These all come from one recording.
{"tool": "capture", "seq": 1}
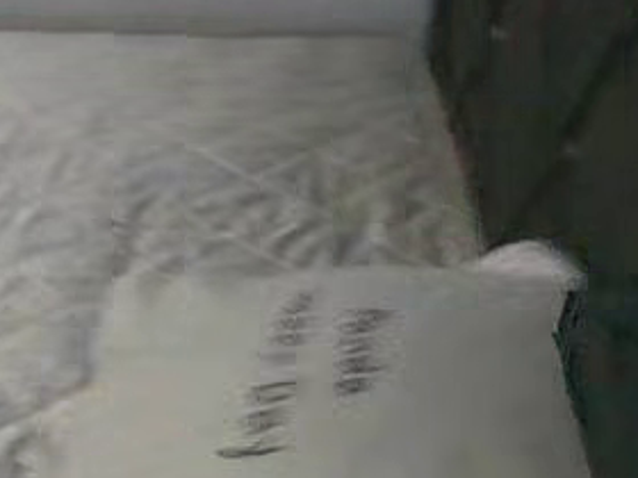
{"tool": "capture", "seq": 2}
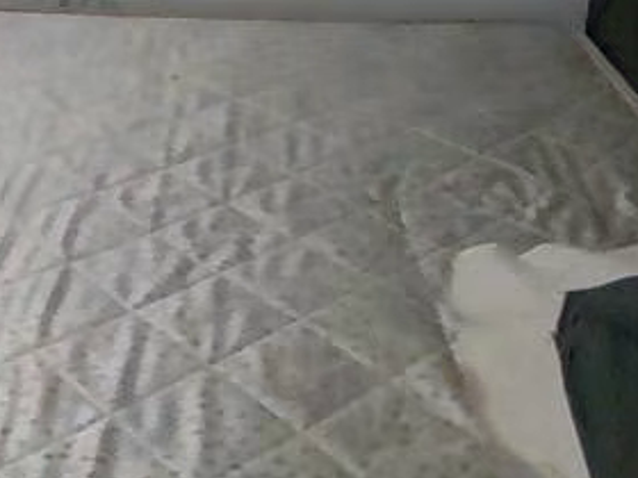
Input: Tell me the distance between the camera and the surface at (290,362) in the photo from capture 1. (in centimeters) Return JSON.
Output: {"result_cm": 47.5}
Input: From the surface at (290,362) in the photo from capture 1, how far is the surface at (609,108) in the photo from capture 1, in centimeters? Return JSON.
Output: {"result_cm": 25.7}
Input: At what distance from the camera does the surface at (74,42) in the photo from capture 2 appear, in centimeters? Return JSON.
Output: {"result_cm": 126.0}
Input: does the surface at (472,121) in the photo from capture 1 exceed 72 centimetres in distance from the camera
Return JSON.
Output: {"result": true}
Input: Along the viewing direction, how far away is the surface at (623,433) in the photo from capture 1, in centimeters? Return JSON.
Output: {"result_cm": 9.5}
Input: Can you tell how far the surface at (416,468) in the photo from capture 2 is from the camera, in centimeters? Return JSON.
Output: {"result_cm": 64.9}
